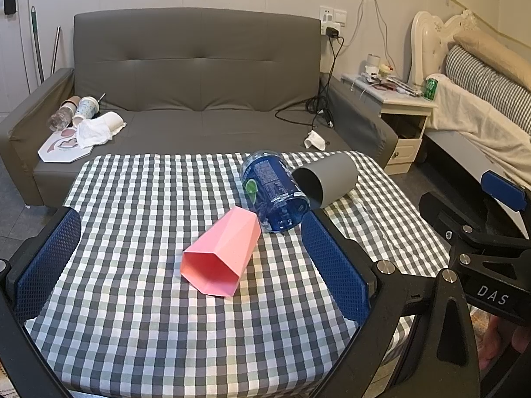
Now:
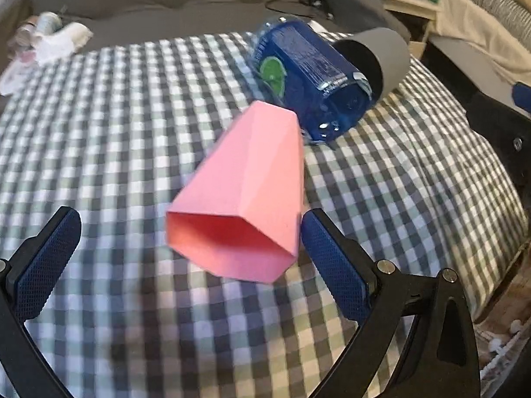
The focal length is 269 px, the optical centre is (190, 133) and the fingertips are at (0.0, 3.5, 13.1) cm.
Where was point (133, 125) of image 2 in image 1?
[165, 211]
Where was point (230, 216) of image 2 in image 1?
[211, 254]
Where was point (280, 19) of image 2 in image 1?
[265, 151]
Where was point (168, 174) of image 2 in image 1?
[183, 241]
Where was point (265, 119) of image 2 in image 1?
[237, 216]
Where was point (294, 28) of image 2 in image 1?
[268, 162]
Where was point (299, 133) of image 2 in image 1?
[258, 225]
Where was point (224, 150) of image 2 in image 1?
[214, 230]
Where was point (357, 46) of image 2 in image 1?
[308, 173]
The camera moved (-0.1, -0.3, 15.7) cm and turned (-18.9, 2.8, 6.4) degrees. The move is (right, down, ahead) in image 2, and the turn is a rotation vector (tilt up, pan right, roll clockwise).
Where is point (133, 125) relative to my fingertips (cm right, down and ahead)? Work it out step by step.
Same point in image 1: (165, 211)
Lens distortion: too large to triangulate
Depth by eye ≈ 22.8 cm
Right of the camera = (x - centre x) × depth / focal length = (133 - 190) × 22.8 / 269 = -4.8 cm
Down from the camera = (y - centre y) × depth / focal length = (125 - 133) × 22.8 / 269 = -0.7 cm
From the fingertips = (right, down, depth) - fingertips = (-4.8, -0.7, 22.8) - (0.0, 3.5, 13.1) = (-4.8, -4.2, 9.7) cm
Is that point where the fingertips would close? no
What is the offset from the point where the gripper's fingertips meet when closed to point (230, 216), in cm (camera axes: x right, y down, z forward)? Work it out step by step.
Same point in image 1: (211, 254)
Lens distortion: too large to triangulate
Depth by eye ≈ 9.9 cm
Right of the camera = (x - centre x) × depth / focal length = (230 - 190) × 9.9 / 269 = 1.5 cm
Down from the camera = (y - centre y) × depth / focal length = (216 - 133) × 9.9 / 269 = 3.1 cm
From the fingertips = (right, down, depth) - fingertips = (1.5, 3.1, 9.9) - (0.0, 3.5, 13.1) = (1.5, -0.4, -3.2) cm
Is that point where the fingertips would close? maybe
